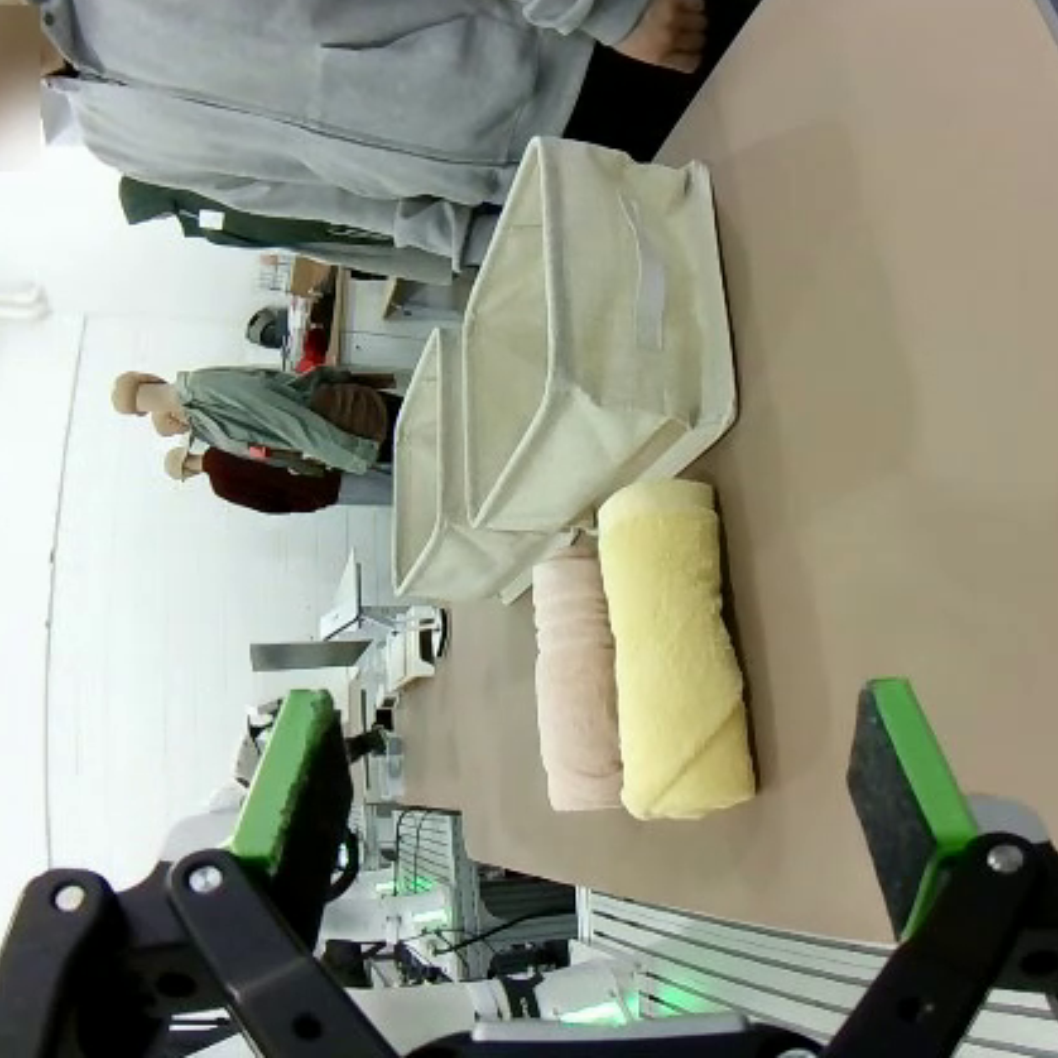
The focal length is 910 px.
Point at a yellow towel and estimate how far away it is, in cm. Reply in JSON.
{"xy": [683, 718], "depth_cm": 53.2}
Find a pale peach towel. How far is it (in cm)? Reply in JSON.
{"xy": [576, 710], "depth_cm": 68.8}
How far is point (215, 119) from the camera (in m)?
0.80
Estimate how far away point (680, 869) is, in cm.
62.6
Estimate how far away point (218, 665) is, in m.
4.57
